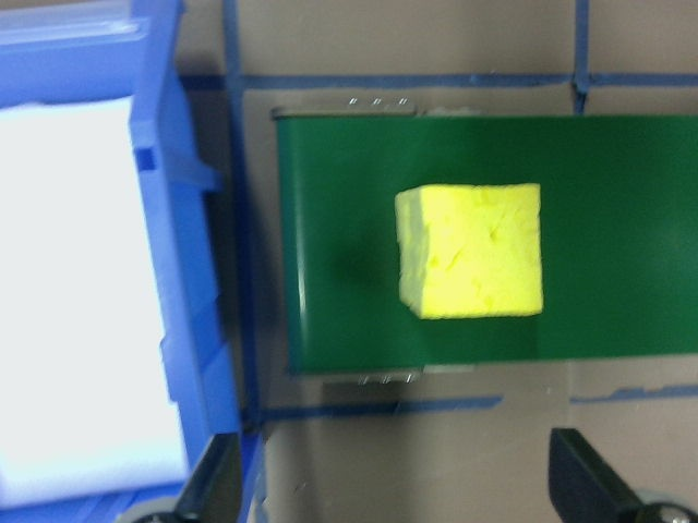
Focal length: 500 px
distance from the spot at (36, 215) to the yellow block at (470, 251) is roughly 26.0 centimeters
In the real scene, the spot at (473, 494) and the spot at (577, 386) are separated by 11.4 centimeters, point to point.
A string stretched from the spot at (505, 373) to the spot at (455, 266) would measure 16.0 centimeters.
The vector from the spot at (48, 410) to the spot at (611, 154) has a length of 38.2 centimeters.
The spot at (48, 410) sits 32.2 centimeters from the camera.
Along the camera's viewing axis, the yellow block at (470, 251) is 25.4 centimeters out.
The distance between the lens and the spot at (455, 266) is 25.3 centimeters.
